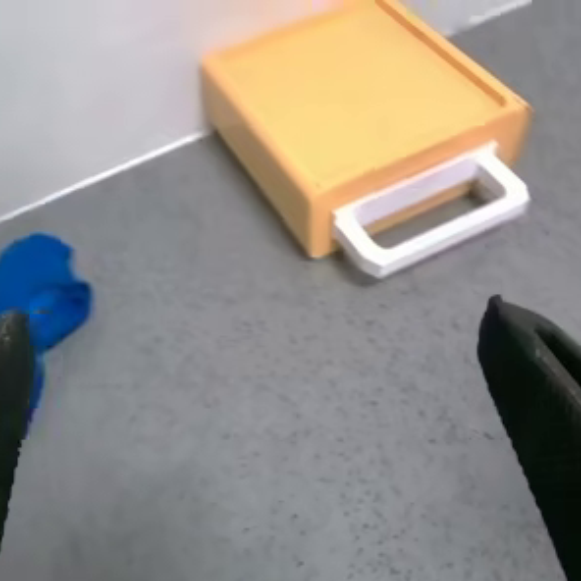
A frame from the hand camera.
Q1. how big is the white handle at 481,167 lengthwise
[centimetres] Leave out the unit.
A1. 14.7

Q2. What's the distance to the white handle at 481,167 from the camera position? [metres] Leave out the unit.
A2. 0.510

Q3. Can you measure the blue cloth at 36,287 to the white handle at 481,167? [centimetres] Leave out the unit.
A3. 37.1

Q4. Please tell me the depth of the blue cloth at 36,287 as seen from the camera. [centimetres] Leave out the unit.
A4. 50.2

